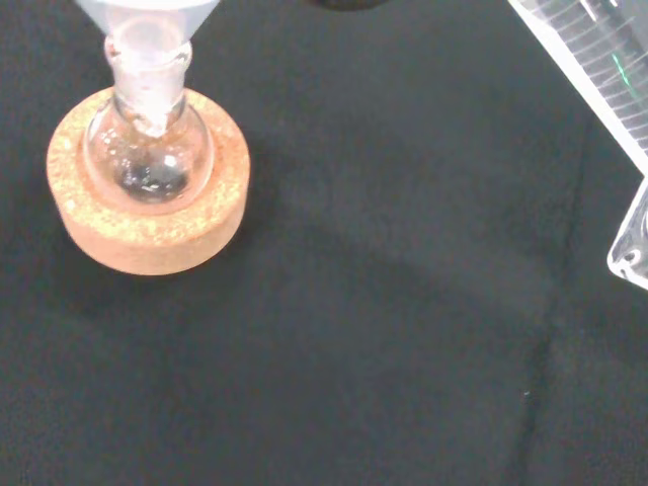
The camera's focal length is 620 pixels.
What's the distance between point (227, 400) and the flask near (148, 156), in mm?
100 millimetres.
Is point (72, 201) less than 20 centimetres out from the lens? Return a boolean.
False
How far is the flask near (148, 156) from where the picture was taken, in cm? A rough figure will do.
23 centimetres.
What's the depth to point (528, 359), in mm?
282 millimetres.
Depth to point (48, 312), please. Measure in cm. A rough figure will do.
25 centimetres.
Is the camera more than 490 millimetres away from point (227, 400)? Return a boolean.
False
